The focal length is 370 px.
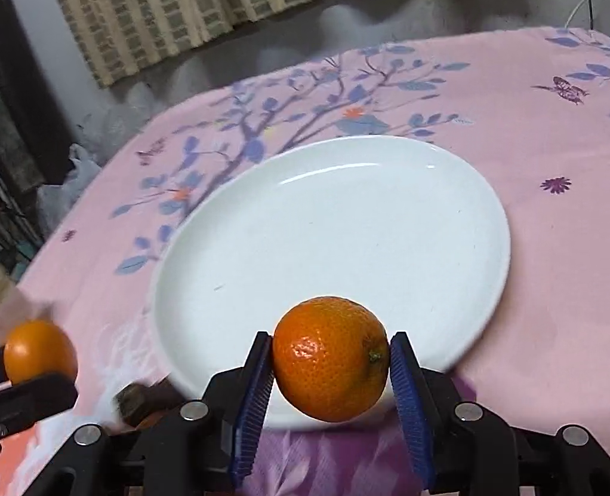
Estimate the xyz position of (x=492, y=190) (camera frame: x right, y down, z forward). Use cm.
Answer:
(12.4, -3.9, 22.1)

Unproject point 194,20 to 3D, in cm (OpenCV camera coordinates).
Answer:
(-31.0, -61.0, 82.4)

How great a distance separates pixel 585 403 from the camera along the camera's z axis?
0.438 feet

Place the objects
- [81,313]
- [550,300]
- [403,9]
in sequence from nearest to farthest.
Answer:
[550,300]
[81,313]
[403,9]

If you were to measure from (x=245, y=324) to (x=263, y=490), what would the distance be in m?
0.114

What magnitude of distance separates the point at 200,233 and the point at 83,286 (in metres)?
0.189

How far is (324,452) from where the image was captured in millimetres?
175

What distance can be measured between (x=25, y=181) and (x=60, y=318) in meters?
1.581

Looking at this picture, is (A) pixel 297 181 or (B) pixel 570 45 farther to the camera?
(B) pixel 570 45

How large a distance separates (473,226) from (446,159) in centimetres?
6.8

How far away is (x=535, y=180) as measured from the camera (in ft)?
0.820

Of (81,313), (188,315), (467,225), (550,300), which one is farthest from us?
(81,313)

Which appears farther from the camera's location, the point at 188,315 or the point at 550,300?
the point at 188,315

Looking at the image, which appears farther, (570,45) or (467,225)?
(570,45)

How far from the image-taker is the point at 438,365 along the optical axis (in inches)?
6.23

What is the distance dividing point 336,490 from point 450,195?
0.209m

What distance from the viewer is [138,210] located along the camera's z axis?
0.448 metres

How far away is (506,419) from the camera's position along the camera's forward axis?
0.492 feet

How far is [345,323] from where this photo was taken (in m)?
0.111

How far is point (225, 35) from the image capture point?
3.292 ft

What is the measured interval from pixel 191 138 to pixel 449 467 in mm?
549

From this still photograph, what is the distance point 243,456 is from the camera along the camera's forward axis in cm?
7.1

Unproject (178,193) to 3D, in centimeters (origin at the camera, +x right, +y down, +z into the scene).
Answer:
(-15.8, -6.8, 43.8)
